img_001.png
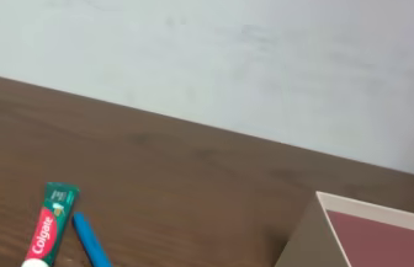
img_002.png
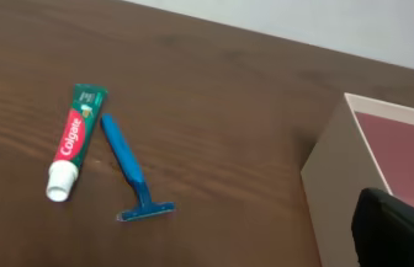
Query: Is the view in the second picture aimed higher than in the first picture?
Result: No
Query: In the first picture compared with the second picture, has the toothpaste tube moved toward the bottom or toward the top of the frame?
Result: Toward the bottom
